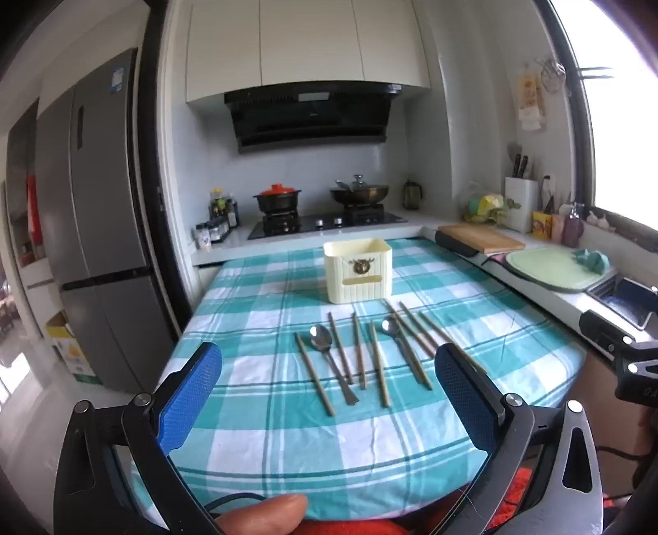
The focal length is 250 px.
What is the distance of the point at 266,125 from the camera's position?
1.192m

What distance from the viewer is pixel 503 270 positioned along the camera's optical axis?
0.589 meters

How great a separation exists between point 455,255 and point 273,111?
1129mm

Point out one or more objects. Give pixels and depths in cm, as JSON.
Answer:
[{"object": "checked worktop", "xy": [263, 431], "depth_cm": 29.9}, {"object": "cream holder", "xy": [357, 270], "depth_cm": 59.3}]

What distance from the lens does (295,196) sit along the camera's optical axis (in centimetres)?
122.9

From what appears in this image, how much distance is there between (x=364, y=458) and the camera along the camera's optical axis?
251mm

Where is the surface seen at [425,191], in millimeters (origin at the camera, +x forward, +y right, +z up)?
(1392, 588, 485)

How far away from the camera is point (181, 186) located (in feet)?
2.960

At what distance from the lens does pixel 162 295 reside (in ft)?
3.093

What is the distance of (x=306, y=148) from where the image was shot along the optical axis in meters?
1.414

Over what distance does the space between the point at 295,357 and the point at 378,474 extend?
0.270 m

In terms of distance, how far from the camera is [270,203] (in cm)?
119.0

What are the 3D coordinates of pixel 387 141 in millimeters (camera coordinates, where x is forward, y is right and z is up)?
(1456, 389, 846)

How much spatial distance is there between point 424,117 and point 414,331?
50.75 inches

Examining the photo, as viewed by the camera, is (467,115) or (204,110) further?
(204,110)

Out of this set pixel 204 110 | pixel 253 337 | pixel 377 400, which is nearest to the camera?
pixel 377 400

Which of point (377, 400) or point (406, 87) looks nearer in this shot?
point (377, 400)

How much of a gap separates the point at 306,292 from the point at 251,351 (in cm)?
26.6
